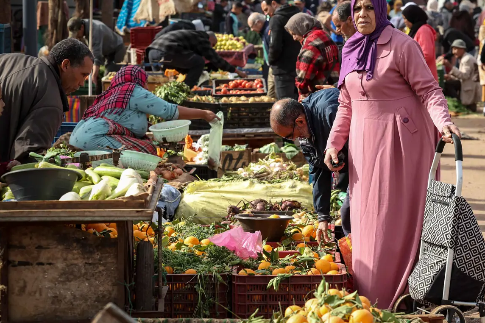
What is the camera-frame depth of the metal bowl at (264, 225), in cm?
488.7
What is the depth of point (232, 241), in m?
4.574
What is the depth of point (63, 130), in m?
7.113
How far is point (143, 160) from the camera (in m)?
6.016
